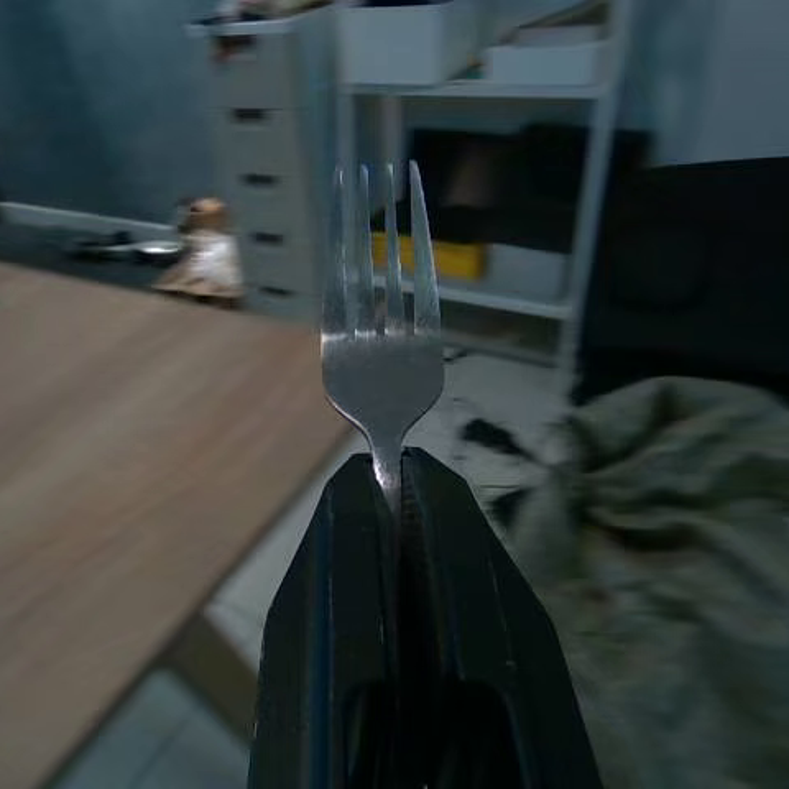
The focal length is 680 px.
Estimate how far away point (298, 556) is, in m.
0.080
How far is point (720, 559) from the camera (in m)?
0.570
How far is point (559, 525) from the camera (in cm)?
62.4
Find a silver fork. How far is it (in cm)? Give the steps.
Pixel: (383, 365)
Edge pixels: (323, 347), (437, 339)
Apparent span = sqrt((437 - 323)^2 + (347 - 339)^2) = 114 px
Physical span ≈ 2.2 cm
Distance = focal length * physical span / apparent span = 680 * 2.2 / 114 = 13.1 cm
